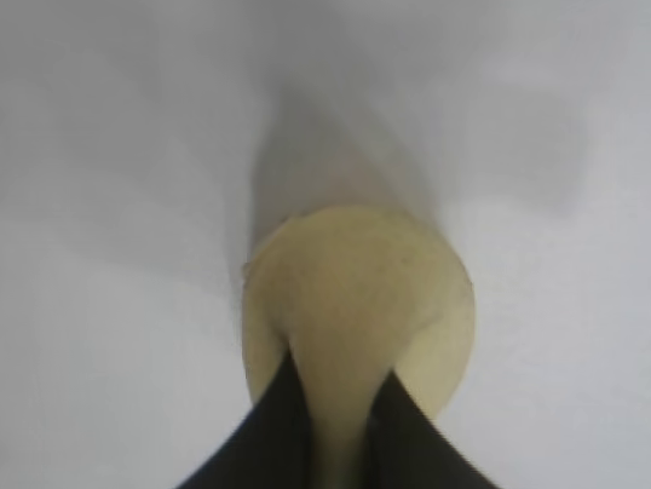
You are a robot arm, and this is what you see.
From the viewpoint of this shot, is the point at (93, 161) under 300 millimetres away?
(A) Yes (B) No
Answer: A
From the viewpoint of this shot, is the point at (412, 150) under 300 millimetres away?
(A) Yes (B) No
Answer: A
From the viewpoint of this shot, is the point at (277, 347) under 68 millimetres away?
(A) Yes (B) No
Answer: B
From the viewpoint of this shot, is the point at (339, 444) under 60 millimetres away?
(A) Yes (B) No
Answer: B
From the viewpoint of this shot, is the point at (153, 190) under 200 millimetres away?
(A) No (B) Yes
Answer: B
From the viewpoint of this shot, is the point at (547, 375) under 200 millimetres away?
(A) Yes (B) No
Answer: A
